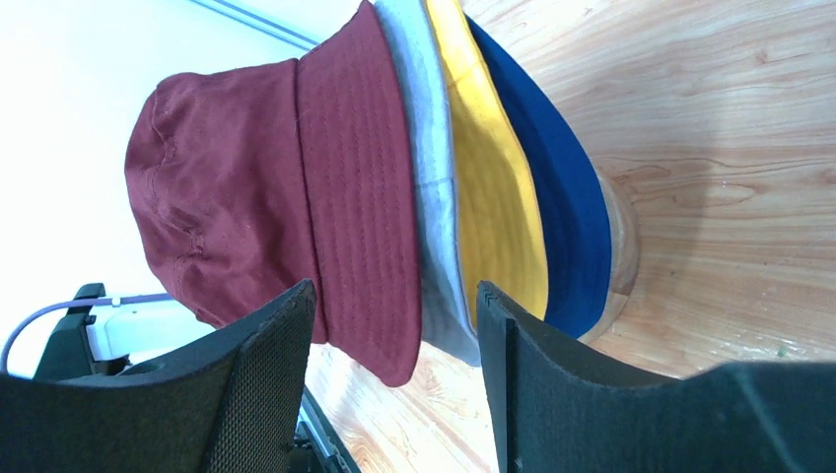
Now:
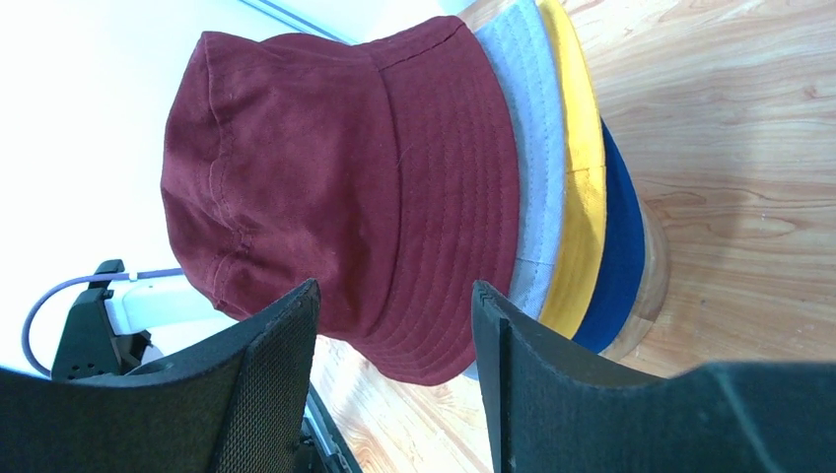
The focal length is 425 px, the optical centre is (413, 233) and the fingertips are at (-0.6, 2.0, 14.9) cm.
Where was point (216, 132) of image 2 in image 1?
[162, 147]
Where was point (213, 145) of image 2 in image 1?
[160, 158]
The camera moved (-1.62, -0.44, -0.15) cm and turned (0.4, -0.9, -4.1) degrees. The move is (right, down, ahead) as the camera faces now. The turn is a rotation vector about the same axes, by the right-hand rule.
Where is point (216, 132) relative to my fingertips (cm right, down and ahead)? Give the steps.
In image 1: (162, 147)
Lens distortion: small
Without the rotation = (162, 147) rotated by (-0.4, 0.9, 4.1) degrees = (178, 134)
Shift in x = 178 − 216 = -38 px
Pixels from centre = 178 − 413 = -235 px
Depth = (focal length × move right − pixels from centre × move ahead) ÷ shift = (425 × (-1.62) − (-235) × (-0.15)) ÷ (-38) = (-688.5 − 35.25) ÷ (-38) = -723.75 ÷ (-38) = 19.0 cm
Right of the camera = (x − centre x) × depth ÷ focal length = (216 − 413) × 19.0 ÷ 425 = -8.8 cm
Down from the camera = (y − centre y) × depth ÷ focal length = (132 − 233) × 19.0 ÷ 425 = -4.5 cm
Offset = (right, down, depth) − fingertips = (-8.8, -4.5, 19.0) − (-0.6, 2.0, 14.9) = (-8.2, -6.5, 4.1) cm
Is that point where the fingertips would close? no
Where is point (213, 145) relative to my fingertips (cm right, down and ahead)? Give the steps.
In image 1: (160, 158)
Lens distortion: small
Without the rotation = (160, 158) rotated by (-0.4, 0.9, 4.1) degrees = (175, 144)
Shift in x = 175 − 213 = -38 px
Pixels from centre = 175 − 413 = -238 px
Depth = (focal length × move right − pixels from centre × move ahead) ÷ shift = (425 × (-1.62) − (-238) × (-0.15)) ÷ (-38) = (-688.5 − 35.7) ÷ (-38) = -724.2 ÷ (-38) = 19.1 cm
Right of the camera = (x − centre x) × depth ÷ focal length = (213 − 413) × 19.1 ÷ 425 = -9.0 cm
Down from the camera = (y − centre y) × depth ÷ focal length = (145 − 233) × 19.1 ÷ 425 = -4.0 cm
Offset = (right, down, depth) − fingertips = (-9.0, -4.0, 19.1) − (-0.6, 2.0, 14.9) = (-8.4, -6.0, 4.2) cm
Is that point where the fingertips would close? no
